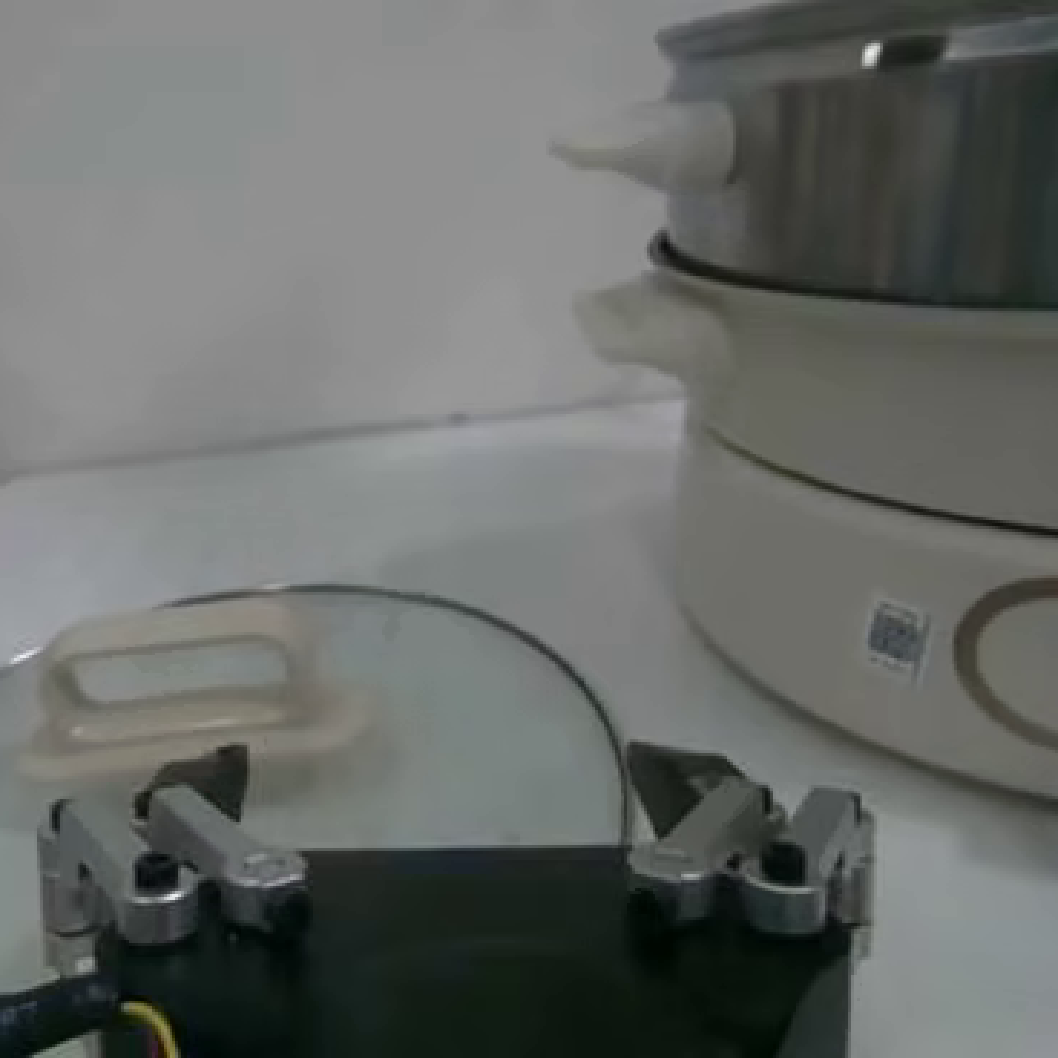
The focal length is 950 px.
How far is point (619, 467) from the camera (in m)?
0.553
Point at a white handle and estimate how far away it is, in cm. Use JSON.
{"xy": [659, 142], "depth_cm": 27.7}
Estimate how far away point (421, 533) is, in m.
0.503
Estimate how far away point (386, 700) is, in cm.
36.1
